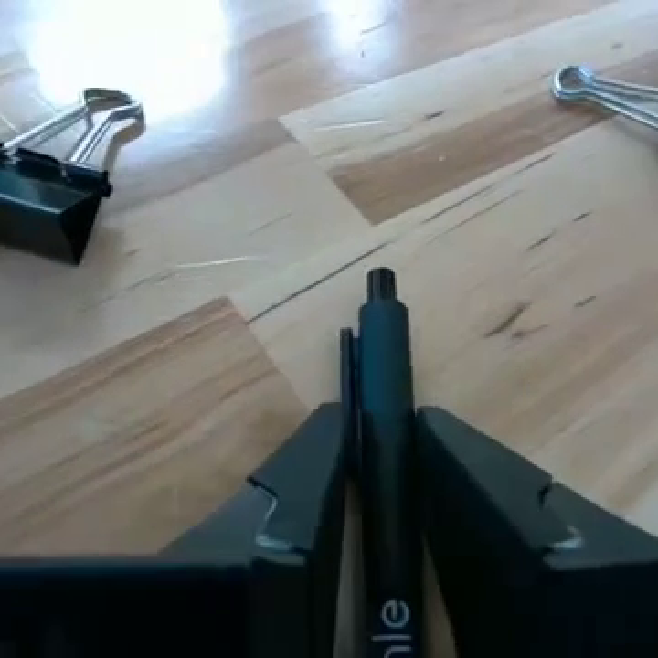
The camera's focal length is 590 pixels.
Q1. In the approach direction, what's the distance between the fingertips and the small dark clip near (x=17, y=198)?
A1. 2.4 cm

Q2. How far left/right must the TCP travel to sit in line with the small dark clip near (x=17, y=198)?
A2. Left: 7.4 cm

Q3. Gripper-frame vertical error to the small dark clip near (x=17, y=198)?
A3. Up: 4.1 cm

